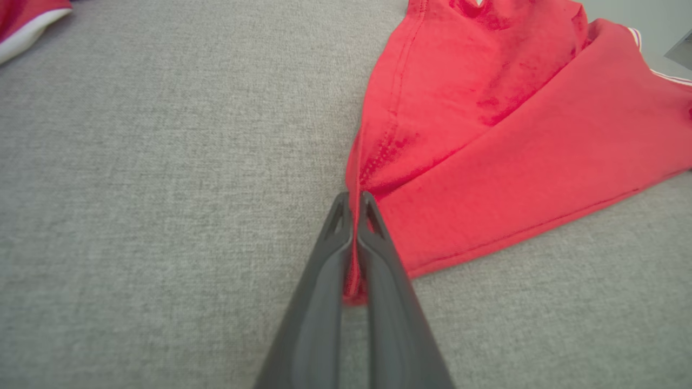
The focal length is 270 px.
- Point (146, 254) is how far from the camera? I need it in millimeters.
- Its depth is about 88 mm.
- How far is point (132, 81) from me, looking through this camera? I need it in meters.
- Maybe 0.128 m.
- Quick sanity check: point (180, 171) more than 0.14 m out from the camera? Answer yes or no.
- no
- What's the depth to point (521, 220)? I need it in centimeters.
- Around 12.4 cm.
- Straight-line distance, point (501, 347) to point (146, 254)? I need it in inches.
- About 5.1 in.
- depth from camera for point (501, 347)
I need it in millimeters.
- About 94 mm from the camera.
